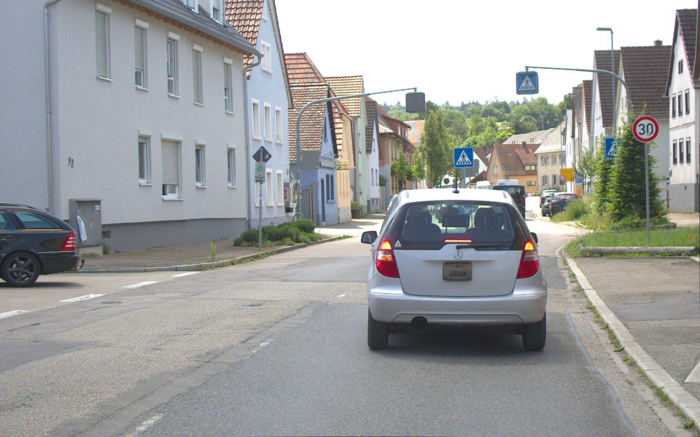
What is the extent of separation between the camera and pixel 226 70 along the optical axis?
40711 millimetres

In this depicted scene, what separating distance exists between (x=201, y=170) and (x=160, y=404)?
2897 centimetres

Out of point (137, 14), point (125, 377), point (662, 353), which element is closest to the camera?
point (125, 377)

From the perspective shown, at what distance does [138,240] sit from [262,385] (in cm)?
2320

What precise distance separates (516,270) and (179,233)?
25131 millimetres

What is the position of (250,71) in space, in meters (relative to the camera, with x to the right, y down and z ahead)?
(-3.39, -4.94, 43.50)

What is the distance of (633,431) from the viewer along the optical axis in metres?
8.34

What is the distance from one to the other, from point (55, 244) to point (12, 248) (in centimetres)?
72

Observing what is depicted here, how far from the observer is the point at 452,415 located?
8845mm

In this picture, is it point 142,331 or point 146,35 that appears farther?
point 146,35

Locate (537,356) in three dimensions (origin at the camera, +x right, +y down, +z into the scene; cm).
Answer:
(183, 137, 1203)

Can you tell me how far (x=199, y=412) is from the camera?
355 inches

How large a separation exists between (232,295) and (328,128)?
4069 centimetres

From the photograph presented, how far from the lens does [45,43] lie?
94.3 feet

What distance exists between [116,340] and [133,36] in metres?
20.6

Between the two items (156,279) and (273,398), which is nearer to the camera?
(273,398)

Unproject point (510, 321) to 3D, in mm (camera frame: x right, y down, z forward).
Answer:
(1531, 1001, 11705)

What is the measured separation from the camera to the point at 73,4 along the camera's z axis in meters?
28.8

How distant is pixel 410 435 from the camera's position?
809 centimetres

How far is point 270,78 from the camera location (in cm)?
4738

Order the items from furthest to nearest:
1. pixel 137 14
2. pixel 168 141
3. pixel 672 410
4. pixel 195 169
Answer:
pixel 195 169 > pixel 168 141 > pixel 137 14 > pixel 672 410

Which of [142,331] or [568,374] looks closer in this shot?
[568,374]

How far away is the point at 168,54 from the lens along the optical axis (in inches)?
1380
